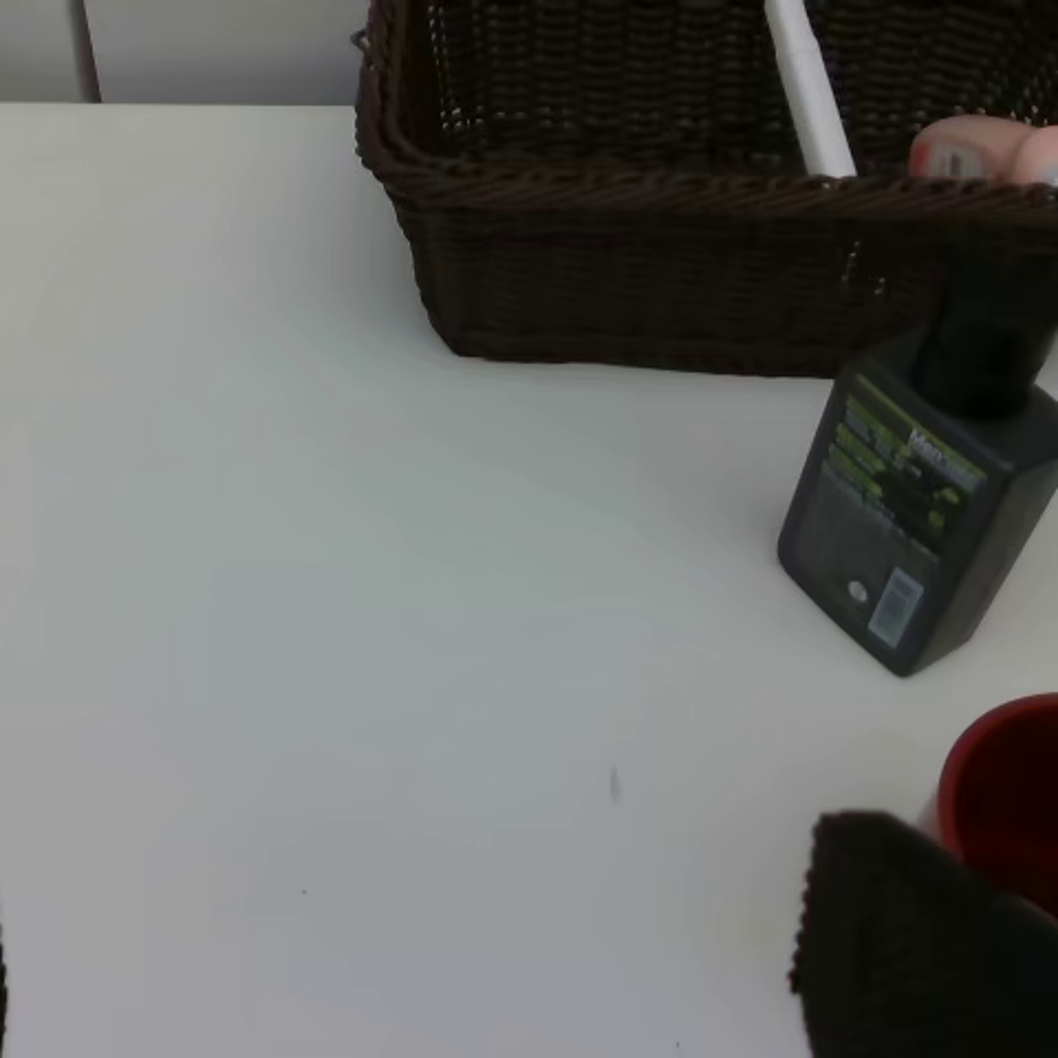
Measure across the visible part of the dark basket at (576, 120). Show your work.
Real size ≈ 19.7 cm
Edges: (386, 187), (995, 187)
Size in pixels = 995 - 386 = 609 px
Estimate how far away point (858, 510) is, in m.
0.411
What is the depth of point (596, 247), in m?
0.470
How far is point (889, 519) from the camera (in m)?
0.402
